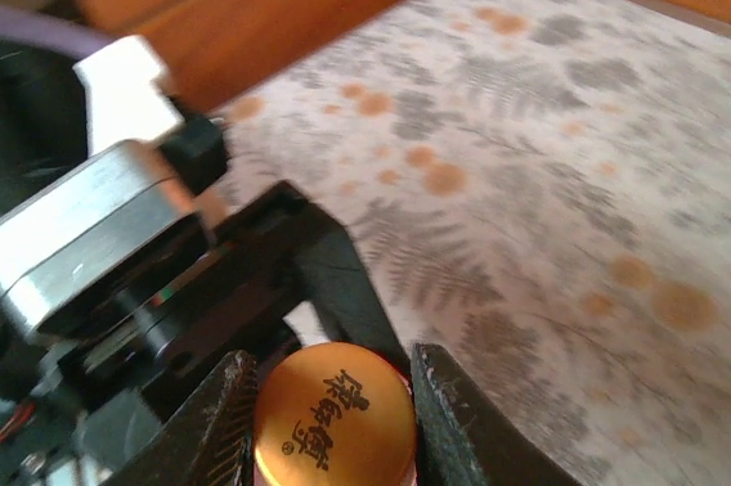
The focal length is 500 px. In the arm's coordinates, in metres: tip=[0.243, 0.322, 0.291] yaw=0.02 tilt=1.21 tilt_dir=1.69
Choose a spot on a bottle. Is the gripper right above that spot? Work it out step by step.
Bottle: at (346, 406)
Spot straight below the gripper: below the image
Error right in the image ≈ 0.008 m
Error up in the image ≈ -0.015 m (measured parallel to the ground, though from here the point appears above the landing spot)
Image right, in the arm's axes = (cos(yaw), sin(yaw)) = (cos(0.02), sin(0.02)) = (1.000, 0.020)
Image up, in the arm's axes = (-sin(yaw), cos(yaw)) = (-0.020, 1.000)
Move = error right · image right + error up · image up = 0.008 · (1.000, 0.020) + (-0.015) · (-0.020, 1.000) = (0.008, -0.015) m
Goal = tip + move = (0.243, 0.322) + (0.008, -0.015) = (0.251, 0.307) m
Distance to move = √(0.008² + (-0.015)²) = 0.017 m
Lined up (within 0.02 m)? 0.017 < 0.02, so yes
